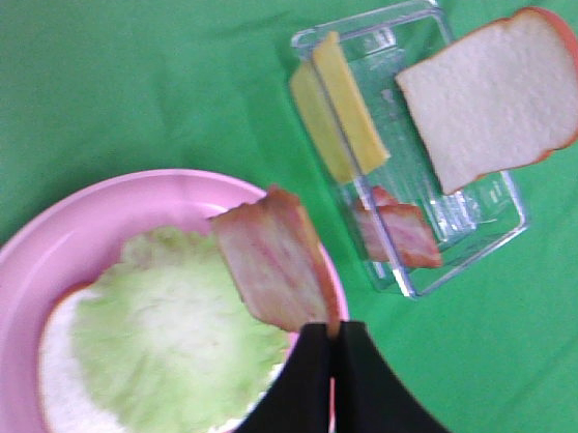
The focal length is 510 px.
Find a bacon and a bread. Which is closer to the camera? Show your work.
Bacon: pixel (410, 234), depth ≈ 31.5 cm
Bread: pixel (502, 97), depth ≈ 35.6 cm
Compare the depths: 31.5 < 35.6
Answer: bacon
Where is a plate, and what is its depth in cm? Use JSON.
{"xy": [63, 250], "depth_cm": 27.8}
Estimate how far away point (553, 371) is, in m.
0.461
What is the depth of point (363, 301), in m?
0.378
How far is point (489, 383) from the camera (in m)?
0.422
